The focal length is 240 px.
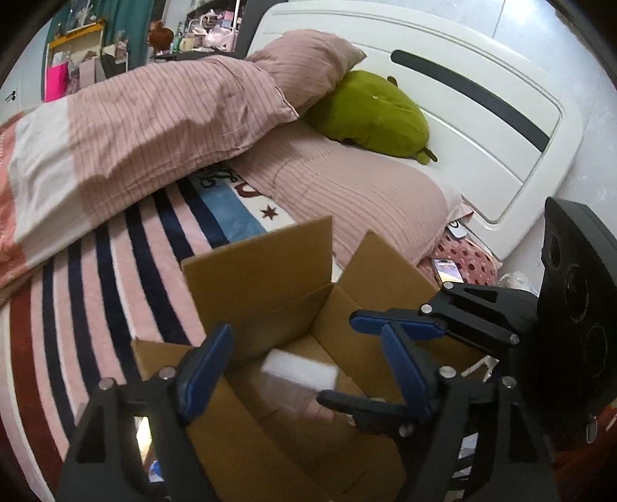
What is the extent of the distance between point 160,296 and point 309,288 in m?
0.216

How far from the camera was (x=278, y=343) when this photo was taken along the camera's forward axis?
26.1 centimetres

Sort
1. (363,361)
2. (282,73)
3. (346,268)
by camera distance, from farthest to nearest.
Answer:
(282,73), (363,361), (346,268)

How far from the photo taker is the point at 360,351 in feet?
0.782

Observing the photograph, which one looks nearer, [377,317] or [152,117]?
[377,317]

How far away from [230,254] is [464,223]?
2.105ft

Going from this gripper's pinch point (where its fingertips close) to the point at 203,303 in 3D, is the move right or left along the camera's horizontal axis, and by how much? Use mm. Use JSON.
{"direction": "left", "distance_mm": 68}

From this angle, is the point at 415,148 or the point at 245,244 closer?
the point at 245,244

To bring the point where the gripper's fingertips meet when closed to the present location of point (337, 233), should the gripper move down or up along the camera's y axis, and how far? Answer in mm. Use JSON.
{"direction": "up", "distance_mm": 81}

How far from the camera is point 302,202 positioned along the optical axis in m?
0.417

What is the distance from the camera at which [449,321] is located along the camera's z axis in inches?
4.85

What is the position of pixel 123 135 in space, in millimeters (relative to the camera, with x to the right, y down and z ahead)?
(-309, -212, 264)

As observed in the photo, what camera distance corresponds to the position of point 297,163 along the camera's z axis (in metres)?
0.445

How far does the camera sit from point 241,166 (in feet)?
1.575

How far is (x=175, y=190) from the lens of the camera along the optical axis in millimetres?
429

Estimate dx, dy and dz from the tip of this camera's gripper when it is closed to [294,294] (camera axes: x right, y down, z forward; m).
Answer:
(-0.011, -0.006, 0.074)

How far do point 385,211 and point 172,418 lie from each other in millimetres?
380

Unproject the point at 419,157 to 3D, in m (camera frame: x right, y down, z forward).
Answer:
(0.285, -0.265, 0.512)

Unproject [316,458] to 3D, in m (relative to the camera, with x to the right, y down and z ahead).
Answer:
(0.010, 0.218, 0.196)

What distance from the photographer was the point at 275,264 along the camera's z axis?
0.175 meters

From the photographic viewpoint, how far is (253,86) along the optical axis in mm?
342

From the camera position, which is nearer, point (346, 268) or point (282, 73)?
point (346, 268)

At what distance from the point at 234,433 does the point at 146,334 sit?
21.0 centimetres

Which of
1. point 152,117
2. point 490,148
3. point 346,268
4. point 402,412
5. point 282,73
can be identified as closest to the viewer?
point 402,412

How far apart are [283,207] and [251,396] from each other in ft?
1.110

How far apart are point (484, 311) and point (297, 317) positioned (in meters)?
0.173

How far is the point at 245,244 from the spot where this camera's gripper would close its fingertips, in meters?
0.064
